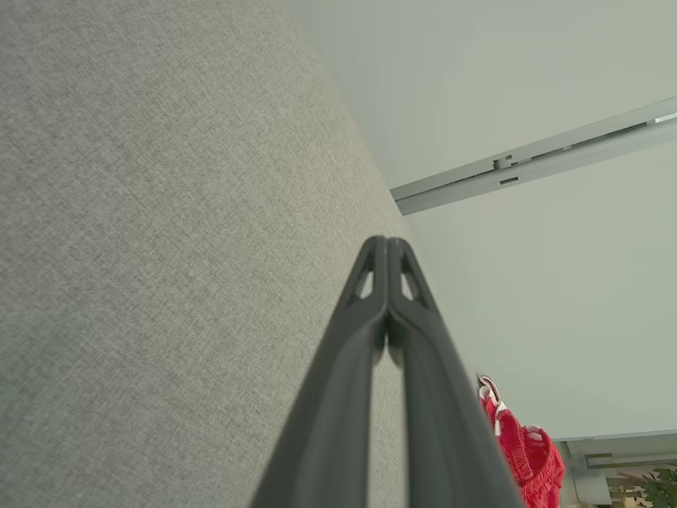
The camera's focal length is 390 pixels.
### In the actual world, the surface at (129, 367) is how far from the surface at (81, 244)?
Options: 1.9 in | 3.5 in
1.9 in

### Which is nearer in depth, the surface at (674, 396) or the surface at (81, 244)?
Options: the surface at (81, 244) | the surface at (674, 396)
the surface at (81, 244)

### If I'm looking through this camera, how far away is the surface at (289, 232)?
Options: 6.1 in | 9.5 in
9.5 in

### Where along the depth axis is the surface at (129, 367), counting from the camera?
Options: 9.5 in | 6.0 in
6.0 in

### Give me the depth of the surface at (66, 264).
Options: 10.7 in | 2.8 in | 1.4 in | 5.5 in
5.5 in

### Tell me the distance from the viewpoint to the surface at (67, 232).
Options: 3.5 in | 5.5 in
5.5 in

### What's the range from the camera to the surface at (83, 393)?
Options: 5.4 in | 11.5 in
5.4 in

